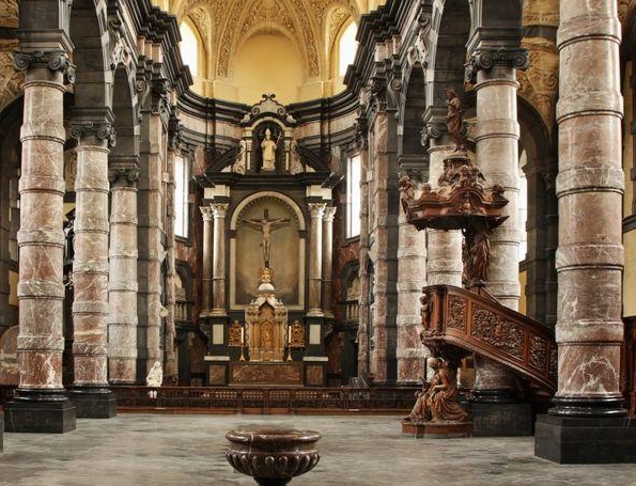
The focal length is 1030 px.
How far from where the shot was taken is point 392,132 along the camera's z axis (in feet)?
90.6

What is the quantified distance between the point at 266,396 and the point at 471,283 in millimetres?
7715

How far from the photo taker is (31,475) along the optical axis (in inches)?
415

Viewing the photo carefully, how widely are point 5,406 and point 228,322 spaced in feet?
71.5

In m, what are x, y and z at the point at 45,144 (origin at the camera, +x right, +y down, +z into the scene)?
(-4.36, -1.57, 16.27)

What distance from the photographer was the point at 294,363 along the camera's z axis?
1434 inches

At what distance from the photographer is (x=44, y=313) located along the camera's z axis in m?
16.3

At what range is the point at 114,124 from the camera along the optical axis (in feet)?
78.6

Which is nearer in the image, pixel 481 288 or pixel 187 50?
pixel 481 288

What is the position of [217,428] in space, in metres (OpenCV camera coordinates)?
(-1.77, 3.27, 18.03)

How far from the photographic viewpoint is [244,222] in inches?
1565

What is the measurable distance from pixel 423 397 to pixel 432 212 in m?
3.09

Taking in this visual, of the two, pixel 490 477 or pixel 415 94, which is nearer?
pixel 490 477

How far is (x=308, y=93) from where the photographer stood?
4082 centimetres

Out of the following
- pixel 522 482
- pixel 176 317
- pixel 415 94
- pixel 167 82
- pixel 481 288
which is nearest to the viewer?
pixel 522 482

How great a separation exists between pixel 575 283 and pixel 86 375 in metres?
11.6

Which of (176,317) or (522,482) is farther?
(176,317)

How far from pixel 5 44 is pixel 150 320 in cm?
823

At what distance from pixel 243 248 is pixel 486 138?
79.1ft

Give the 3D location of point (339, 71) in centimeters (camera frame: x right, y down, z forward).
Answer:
(83, -674, 4023)

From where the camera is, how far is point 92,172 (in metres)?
20.5

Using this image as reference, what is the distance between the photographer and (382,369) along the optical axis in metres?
27.4

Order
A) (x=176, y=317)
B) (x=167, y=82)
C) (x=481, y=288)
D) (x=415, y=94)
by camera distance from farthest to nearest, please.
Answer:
(x=176, y=317) > (x=167, y=82) > (x=415, y=94) > (x=481, y=288)
